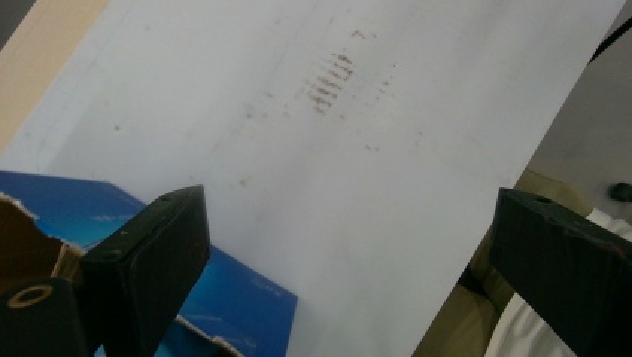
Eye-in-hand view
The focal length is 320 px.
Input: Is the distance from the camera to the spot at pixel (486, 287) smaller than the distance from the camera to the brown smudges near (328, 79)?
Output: no
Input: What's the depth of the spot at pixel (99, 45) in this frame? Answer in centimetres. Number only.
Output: 36.8
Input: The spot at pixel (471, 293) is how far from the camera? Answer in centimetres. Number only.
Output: 49.6
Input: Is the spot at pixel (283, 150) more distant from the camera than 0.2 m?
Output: yes
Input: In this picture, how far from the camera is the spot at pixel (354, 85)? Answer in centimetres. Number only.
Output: 36.6
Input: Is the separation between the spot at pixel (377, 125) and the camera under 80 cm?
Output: yes
